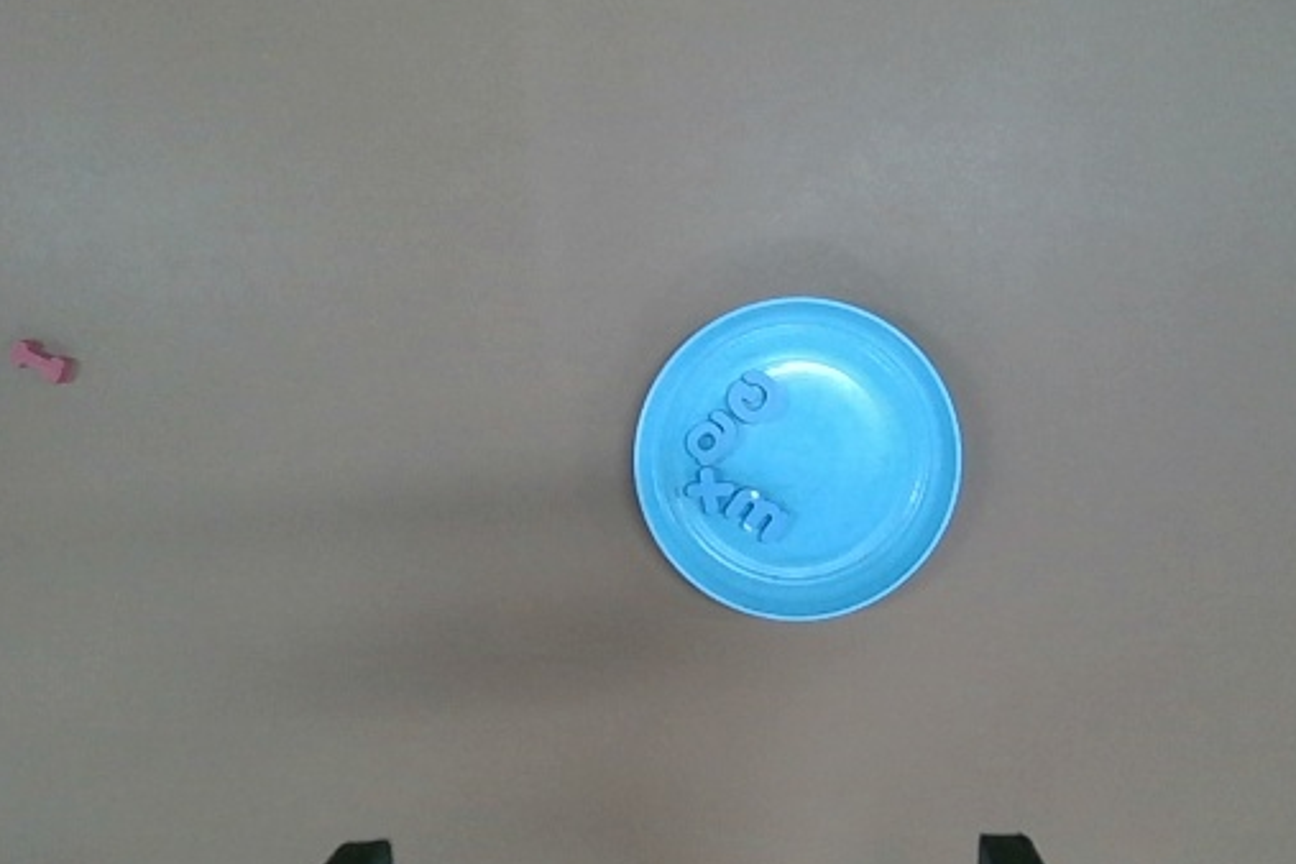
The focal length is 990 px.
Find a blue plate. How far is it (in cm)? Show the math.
Pixel: (801, 440)
Endpoints: (635, 460), (959, 460)
Apparent span = 959 - 635 = 324 px
True span ≈ 19.7 cm
Distance from the camera = focal length * true span / apparent span = 990 * 19.7 / 324 = 60.2 cm
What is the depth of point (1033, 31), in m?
0.575
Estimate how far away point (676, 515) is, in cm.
61.5
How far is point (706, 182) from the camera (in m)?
0.592
